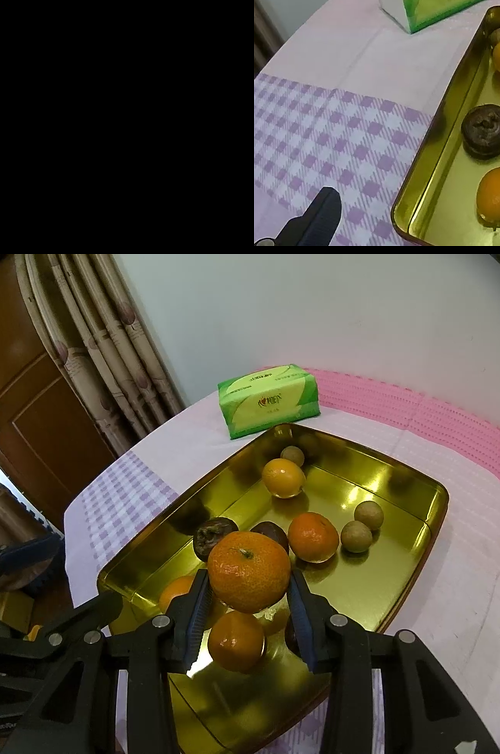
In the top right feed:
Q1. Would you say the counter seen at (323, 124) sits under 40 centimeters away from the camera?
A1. Yep.

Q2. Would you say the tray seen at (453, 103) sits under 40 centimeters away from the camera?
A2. Yep.

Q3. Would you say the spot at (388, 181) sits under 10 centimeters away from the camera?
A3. Nope.

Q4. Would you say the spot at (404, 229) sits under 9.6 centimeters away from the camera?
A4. Nope.

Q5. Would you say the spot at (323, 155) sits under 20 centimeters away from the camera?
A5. Nope.

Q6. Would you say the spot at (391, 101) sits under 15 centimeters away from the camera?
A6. Nope.

